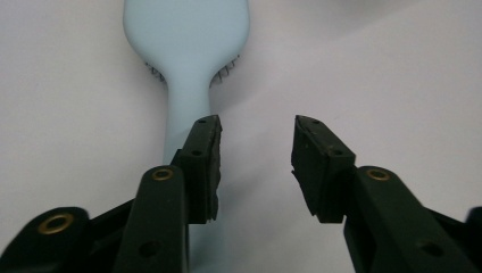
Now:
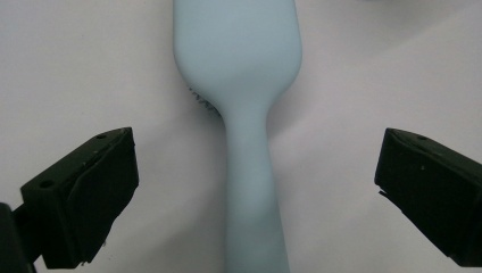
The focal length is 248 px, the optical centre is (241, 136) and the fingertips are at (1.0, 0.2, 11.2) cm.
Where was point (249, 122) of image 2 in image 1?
[190, 84]
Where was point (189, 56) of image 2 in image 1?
[135, 22]
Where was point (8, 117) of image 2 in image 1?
out of view
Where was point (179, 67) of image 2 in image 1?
[126, 35]
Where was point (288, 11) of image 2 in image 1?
out of view
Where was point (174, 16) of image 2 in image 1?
out of view
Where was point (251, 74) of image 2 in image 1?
[196, 42]
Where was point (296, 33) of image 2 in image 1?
[244, 8]
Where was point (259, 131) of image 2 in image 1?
[200, 93]
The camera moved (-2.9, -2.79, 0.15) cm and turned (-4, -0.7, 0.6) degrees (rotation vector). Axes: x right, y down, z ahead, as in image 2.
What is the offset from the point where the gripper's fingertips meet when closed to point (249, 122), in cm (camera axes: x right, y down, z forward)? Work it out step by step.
Same point in image 1: (190, 84)
Lens distortion: small
Without the rotation = (190, 84) rotated by (4, 0.7, -0.6) degrees = (192, 66)
Disparity in x = 192 − 249 = -57 px
Pixels from centre = 192 − 241 = -49 px
Depth = (focal length × move right − pixels from centre × move ahead) / disparity = (248 × (-2.9) − (-49) × 0.15) / (-57) = (-719.2 − (-7.35)) / (-57) = -711.85 / (-57) = 12.5 cm
Right of the camera = (x − centre x) × depth / focal length = (249 − 241) × 12.5 / 248 = 0.4 cm
Down from the camera = (y − centre y) × depth / focal length = (122 − 136) × 12.5 / 248 = -0.7 cm
From the fingertips = (right, down, depth) − fingertips = (0.4, -0.7, 12.5) − (1.0, 0.2, 11.2) = (-0.6, -0.9, 1.3) cm
Would closing now pinch that exact spot? no
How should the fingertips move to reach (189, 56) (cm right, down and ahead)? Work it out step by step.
Same point in image 1: (135, 22)
Lens distortion: small
Without the rotation = (135, 22) rotated by (4, 0.7, -0.6) degrees = (134, 2)
Disparity in x = 134 − 189 = -55 px
Pixels from centre = 134 − 241 = -107 px
Depth = (focal length × move right − pixels from centre × move ahead) / disparity = (248 × (-2.9) − (-107) × 0.15) / (-55) = (-719.2 − (-16.05)) / (-55) = -703.15 / (-55) = 12.8 cm
Right of the camera = (x − centre x) × depth / focal length = (189 − 241) × 12.8 / 248 = -2.7 cm
Down from the camera = (y − centre y) × depth / focal length = (56 − 136) × 12.8 / 248 = -4.1 cm
From the fingertips = (right, down, depth) − fingertips = (-2.7, -4.1, 12.8) − (1.0, 0.2, 11.2) = (-3.7, -4.3, 1.6) cm
Would closing now pinch that exact spot? no
